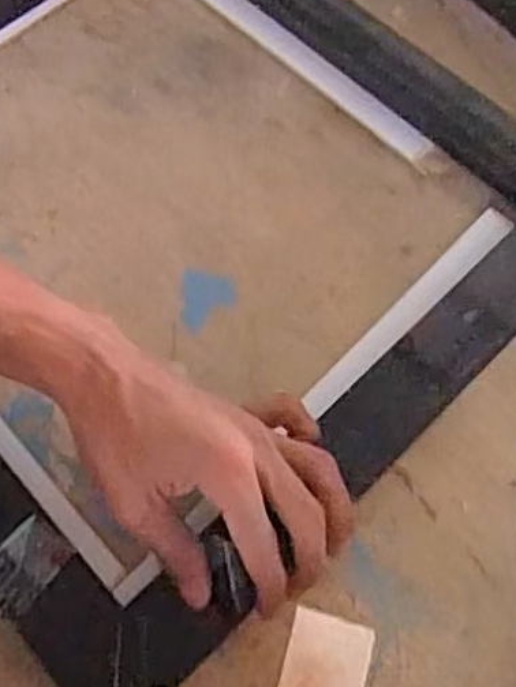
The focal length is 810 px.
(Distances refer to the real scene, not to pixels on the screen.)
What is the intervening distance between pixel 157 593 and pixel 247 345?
0.151 m

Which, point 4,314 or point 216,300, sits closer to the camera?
point 4,314

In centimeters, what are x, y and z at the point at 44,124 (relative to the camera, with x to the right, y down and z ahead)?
(-15.1, -15.5, 55.4)

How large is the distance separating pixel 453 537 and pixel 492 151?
0.239 metres

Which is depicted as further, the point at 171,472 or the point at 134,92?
the point at 134,92

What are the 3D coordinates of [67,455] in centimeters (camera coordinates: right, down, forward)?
(-11.1, 6.5, 47.8)

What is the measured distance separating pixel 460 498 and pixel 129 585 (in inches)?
7.39

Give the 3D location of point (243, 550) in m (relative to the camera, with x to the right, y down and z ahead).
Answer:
(-0.008, 0.098, 0.406)

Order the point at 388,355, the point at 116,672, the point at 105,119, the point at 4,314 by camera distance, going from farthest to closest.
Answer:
1. the point at 105,119
2. the point at 388,355
3. the point at 116,672
4. the point at 4,314

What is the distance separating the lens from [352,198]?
1.743ft

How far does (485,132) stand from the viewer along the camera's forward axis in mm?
520

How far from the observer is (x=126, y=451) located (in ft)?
1.276

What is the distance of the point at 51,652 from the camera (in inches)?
16.86

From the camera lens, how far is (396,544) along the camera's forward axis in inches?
18.12

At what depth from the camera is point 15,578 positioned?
0.424 meters

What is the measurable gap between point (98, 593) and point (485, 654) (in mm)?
199

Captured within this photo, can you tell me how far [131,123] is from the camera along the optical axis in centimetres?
55.5

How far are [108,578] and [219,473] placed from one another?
10.1 centimetres

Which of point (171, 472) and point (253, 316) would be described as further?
point (253, 316)

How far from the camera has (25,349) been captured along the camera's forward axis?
384mm

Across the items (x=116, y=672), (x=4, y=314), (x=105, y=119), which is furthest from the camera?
(x=105, y=119)

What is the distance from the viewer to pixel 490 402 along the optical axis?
1.615 feet

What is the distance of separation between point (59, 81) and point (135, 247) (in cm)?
15.2
